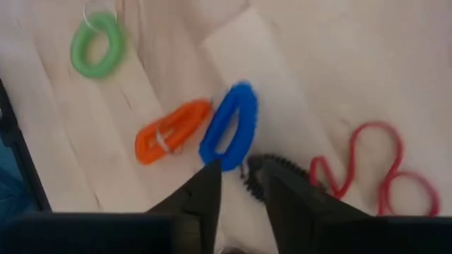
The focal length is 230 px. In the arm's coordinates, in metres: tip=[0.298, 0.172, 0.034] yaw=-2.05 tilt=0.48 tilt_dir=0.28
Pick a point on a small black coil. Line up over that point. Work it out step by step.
Small black coil: pixel (254, 186)
Going straight down, the gripper lands at: (263, 155)
Error right in the image ≈ -0.005 m
Error up in the image ≈ -0.019 m
Image right, in the arm's axes = (cos(yaw), sin(yaw)) = (cos(-2.05), sin(-2.05)) = (-0.461, -0.887)
Image up, in the arm's axes = (-sin(yaw), cos(yaw)) = (0.887, -0.461)
Move = error right · image right + error up · image up = -0.005 · (-0.461, -0.887) + (-0.019) · (0.887, -0.461) = (-0.015, 0.013) m
New position = tip + move = (0.298, 0.172) + (-0.015, 0.013) = (0.283, 0.185) m
Distance to move = √((-0.015)² + 0.013²) = 0.01985 m
Lined up before moving (within 0.02 m)? 0.01985 < 0.02, so yes
